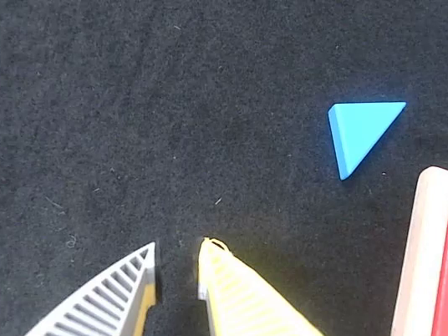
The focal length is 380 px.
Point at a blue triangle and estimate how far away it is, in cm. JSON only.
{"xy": [359, 134], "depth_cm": 16.3}
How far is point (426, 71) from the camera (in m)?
0.185
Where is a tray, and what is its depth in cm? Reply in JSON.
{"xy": [422, 277], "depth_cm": 14.7}
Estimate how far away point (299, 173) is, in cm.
16.8
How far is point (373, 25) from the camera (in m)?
0.192
